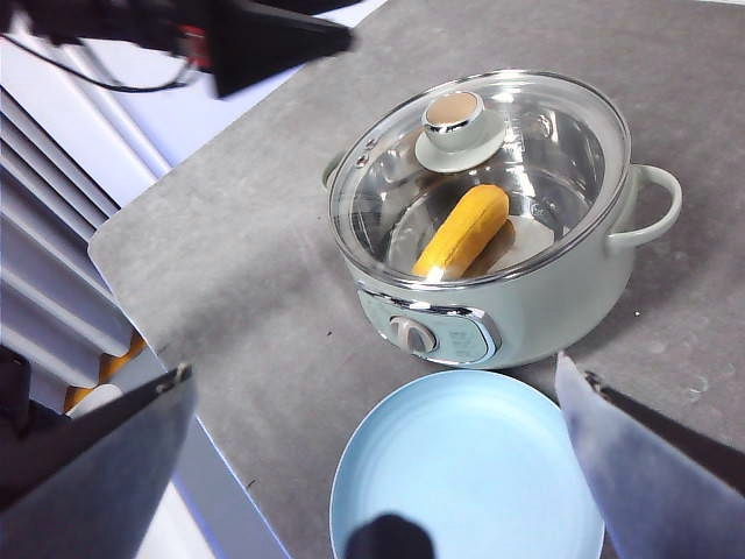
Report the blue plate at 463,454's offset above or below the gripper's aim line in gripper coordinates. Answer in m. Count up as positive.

-0.208

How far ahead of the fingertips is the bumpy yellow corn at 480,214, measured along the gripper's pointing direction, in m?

0.334

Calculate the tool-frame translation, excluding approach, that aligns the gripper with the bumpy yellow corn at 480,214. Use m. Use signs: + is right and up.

(0.087, -0.043)

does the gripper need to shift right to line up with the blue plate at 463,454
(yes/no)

Yes

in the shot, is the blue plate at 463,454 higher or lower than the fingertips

Lower

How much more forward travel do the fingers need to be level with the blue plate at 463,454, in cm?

22.1

